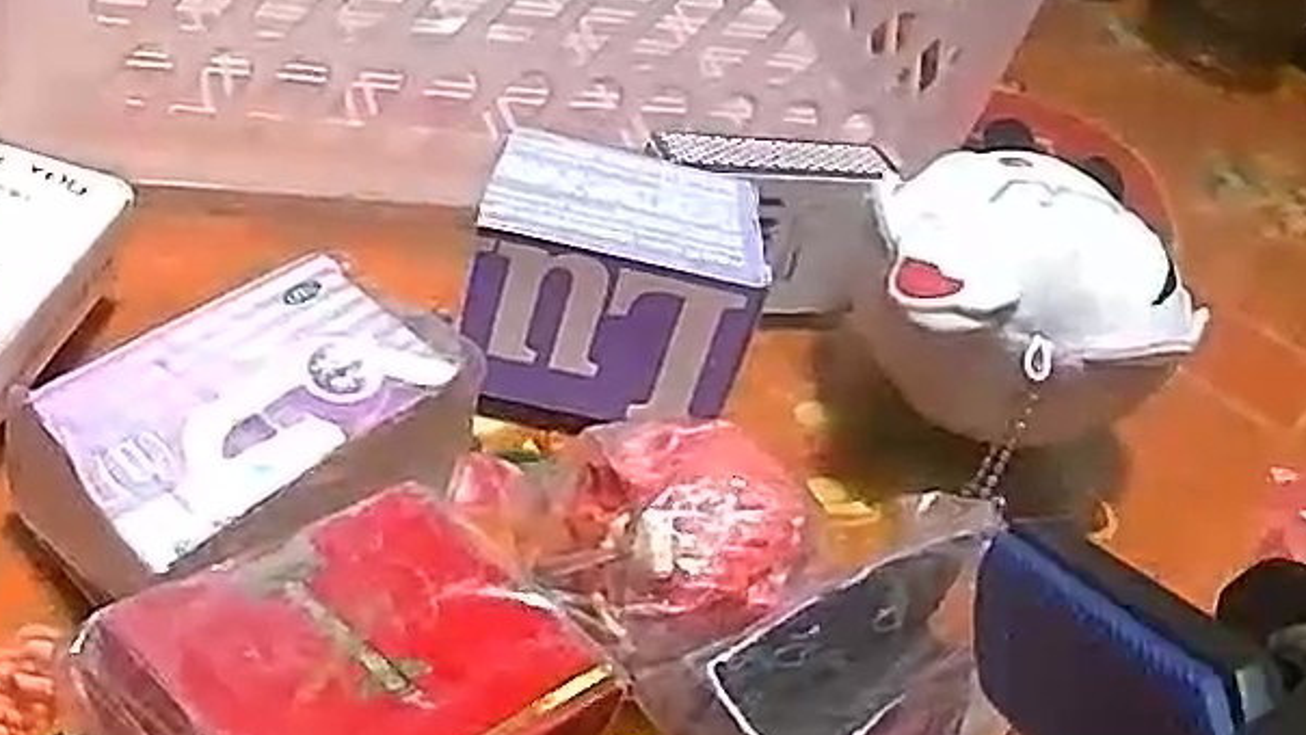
> In pixel coordinates with the origin at the top-left and y increasing downward, which has the smaller y value: the white panda plush or the red round sweet?
the white panda plush
> Viewing this image upside down (turned, not mirrored), which side of the pale purple packet at (236, 418) is the red round sweet on, left or right?
left
> To put a marker next to the white panda plush on the side nearest the pale purple packet at (236, 418), should it go on the left or right of the white panda plush in the photo?
left
> To stack the red round sweet on top of the white panda plush, which way across the picture must the red round sweet be moved, right or left?
right
